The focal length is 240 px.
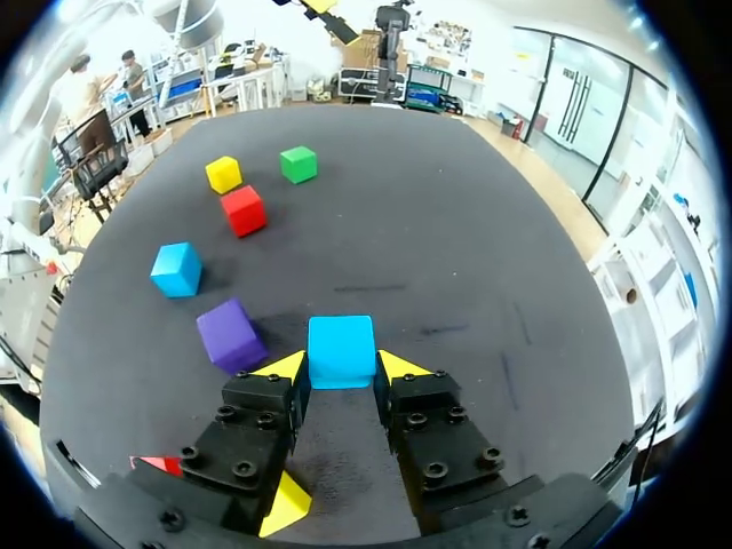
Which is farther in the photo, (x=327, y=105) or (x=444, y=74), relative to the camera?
(x=444, y=74)

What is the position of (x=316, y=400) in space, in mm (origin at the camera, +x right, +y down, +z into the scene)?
(-20, 78, 124)

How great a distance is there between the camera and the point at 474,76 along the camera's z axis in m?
2.970

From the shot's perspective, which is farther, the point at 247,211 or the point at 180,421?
the point at 247,211

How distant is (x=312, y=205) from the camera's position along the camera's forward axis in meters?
0.230

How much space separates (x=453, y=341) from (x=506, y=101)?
5340 millimetres

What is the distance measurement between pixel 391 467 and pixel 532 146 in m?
4.793

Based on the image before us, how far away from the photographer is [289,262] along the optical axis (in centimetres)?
18.6

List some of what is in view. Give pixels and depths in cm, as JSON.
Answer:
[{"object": "purple cube", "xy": [231, 334], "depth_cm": 11.5}, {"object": "blue cube", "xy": [341, 351], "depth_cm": 10.3}]

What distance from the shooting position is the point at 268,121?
1.284 ft

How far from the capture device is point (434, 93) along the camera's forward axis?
10.056 feet

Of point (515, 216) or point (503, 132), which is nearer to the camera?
point (515, 216)

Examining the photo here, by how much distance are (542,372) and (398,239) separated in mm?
170

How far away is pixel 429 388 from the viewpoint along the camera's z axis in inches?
2.67

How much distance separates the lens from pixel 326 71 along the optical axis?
283.0 centimetres

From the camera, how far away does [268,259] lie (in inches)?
7.34

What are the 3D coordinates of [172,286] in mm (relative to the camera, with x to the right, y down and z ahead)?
(-135, 15, 146)

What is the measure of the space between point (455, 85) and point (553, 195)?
278.5 centimetres
